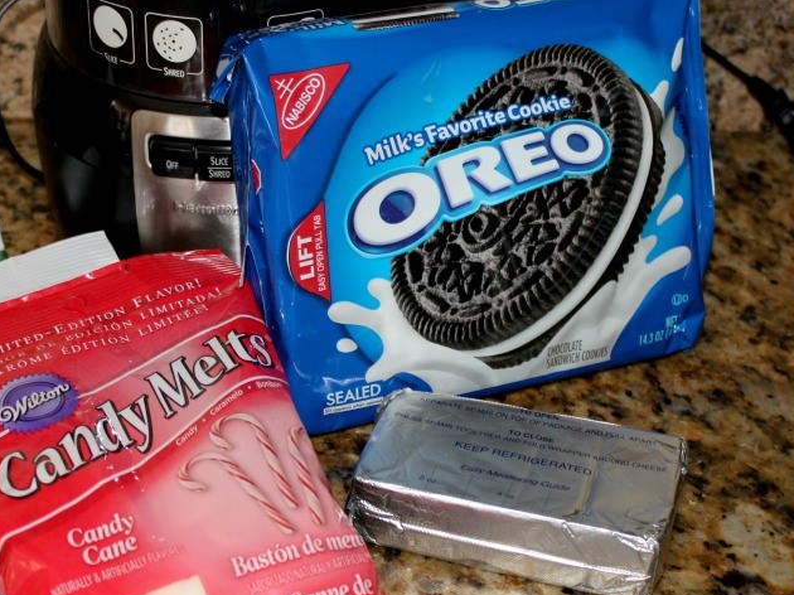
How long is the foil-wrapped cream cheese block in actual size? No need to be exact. Around 12 centimetres, longest side.
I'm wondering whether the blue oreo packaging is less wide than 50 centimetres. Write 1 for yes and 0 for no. 1
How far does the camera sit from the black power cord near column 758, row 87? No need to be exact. About 92 centimetres from the camera.
